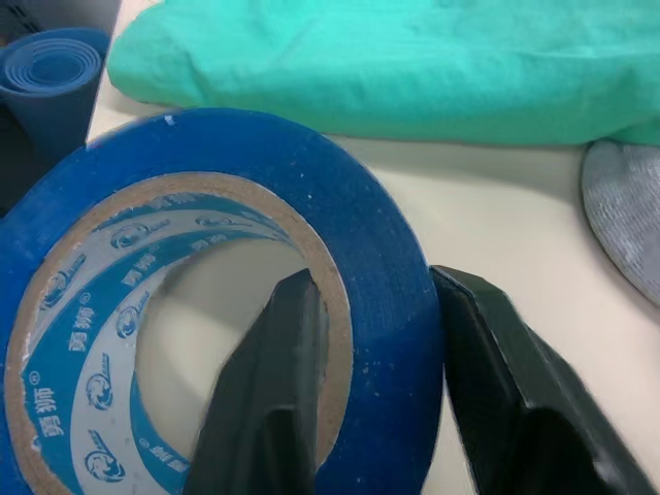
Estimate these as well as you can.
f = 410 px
the tape roll seen at x=207, y=310 depth estimate (m): 0.14
distance camera to the spot at x=76, y=209 (m): 0.11
the tape roll seen at x=207, y=310 ↔ the spot at x=240, y=74 distance (m): 0.10
the spot at x=465, y=203 compared to the spot at x=470, y=444, nearer: spot at x=470, y=444
the spot at x=128, y=161/the spot at x=439, y=167 closer to camera: spot at x=128, y=161
depth of the spot at x=483, y=147 (m): 0.16
